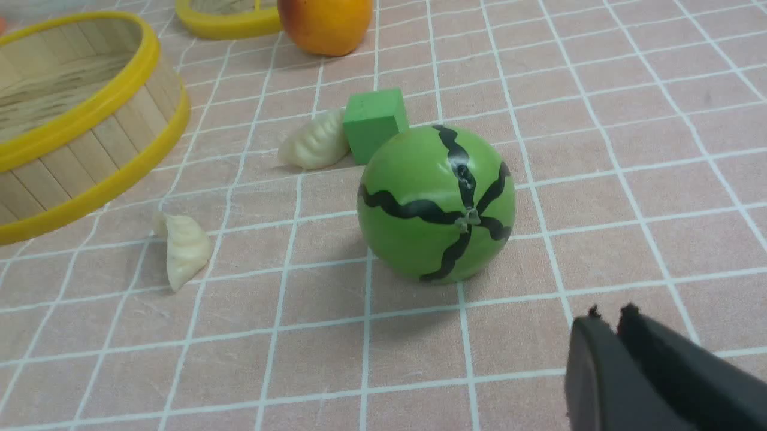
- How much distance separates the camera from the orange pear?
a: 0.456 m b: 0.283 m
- a
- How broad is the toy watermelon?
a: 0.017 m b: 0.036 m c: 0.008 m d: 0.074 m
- d
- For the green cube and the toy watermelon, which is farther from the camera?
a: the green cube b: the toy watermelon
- a
